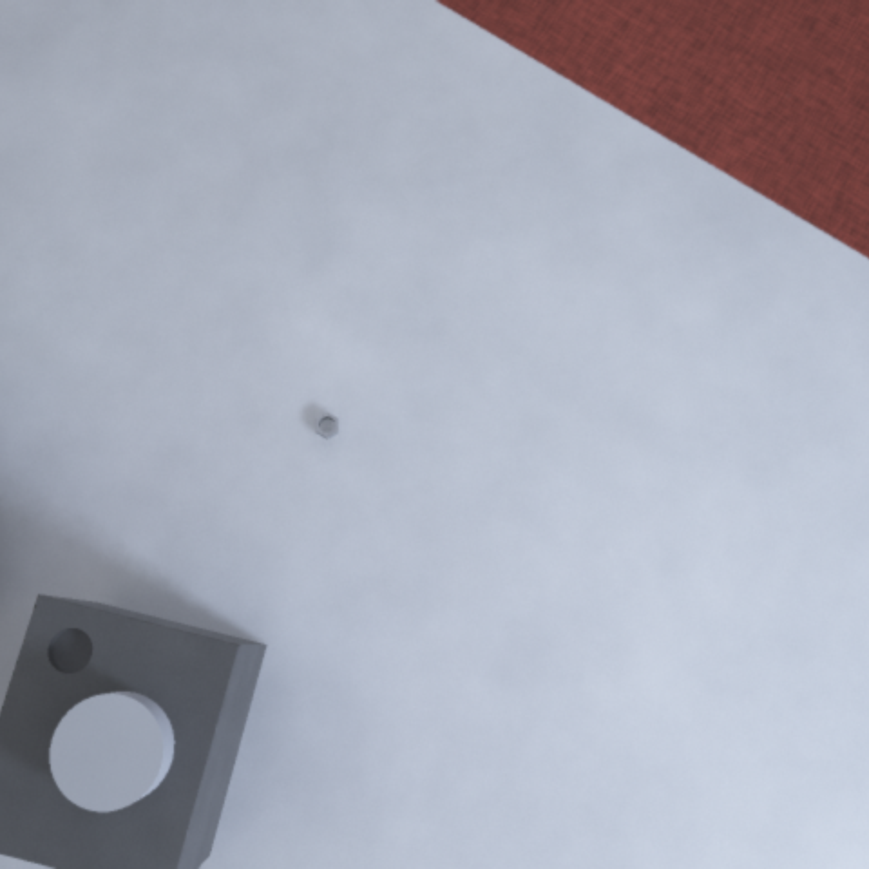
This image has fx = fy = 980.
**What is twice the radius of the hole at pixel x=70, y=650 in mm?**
15

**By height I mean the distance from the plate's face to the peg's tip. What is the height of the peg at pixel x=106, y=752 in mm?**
15

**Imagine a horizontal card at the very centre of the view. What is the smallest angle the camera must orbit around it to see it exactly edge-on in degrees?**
78

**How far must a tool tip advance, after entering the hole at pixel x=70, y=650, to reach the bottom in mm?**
5

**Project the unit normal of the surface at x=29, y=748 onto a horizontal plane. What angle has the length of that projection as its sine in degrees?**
0

